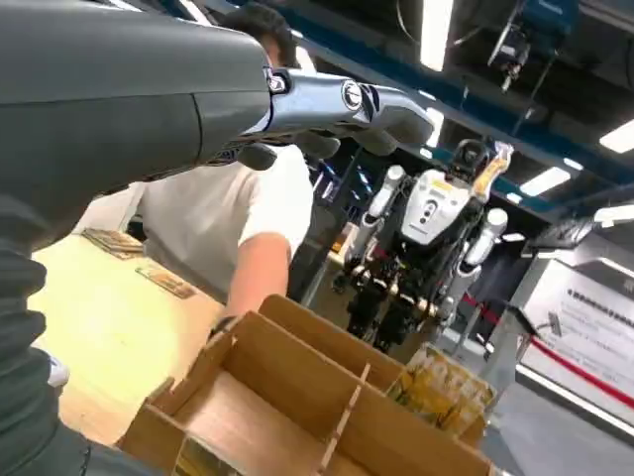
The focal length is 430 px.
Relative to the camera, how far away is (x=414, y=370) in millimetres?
273

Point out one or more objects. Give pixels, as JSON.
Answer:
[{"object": "box", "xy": [301, 411]}]

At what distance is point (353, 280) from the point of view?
238.8 centimetres

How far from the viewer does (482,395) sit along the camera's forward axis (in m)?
0.260

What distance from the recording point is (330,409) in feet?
0.984

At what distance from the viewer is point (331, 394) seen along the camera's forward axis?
0.299m

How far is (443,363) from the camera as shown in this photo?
26.7 centimetres

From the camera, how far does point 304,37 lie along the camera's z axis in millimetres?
4386

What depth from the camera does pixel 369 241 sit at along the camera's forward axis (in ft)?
7.712
